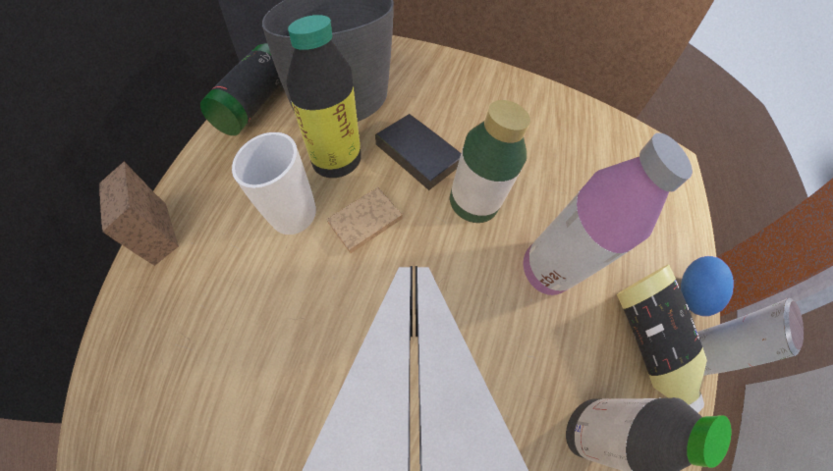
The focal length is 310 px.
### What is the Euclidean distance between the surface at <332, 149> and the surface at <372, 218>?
2.8 in

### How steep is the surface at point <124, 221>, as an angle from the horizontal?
90 deg

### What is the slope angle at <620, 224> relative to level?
67 deg

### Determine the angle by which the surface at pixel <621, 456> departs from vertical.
0 deg

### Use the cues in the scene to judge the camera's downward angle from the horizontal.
65 deg

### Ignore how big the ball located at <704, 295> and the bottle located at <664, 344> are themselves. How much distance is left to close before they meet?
1.2 in

